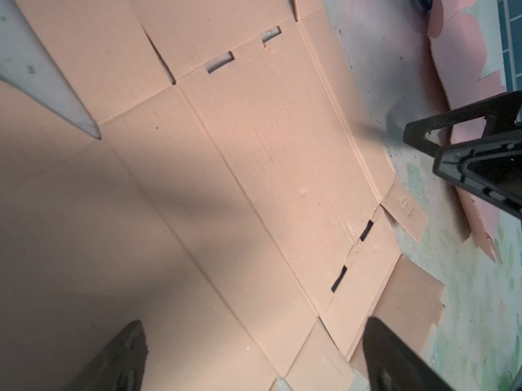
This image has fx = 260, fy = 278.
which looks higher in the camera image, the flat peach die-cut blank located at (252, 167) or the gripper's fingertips The flat peach die-cut blank located at (252, 167).
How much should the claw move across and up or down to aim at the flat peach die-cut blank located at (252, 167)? Right: 0.2cm, up: 2.8cm.
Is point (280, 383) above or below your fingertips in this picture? Below.
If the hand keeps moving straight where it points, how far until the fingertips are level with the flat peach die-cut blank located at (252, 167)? ~7.1cm.
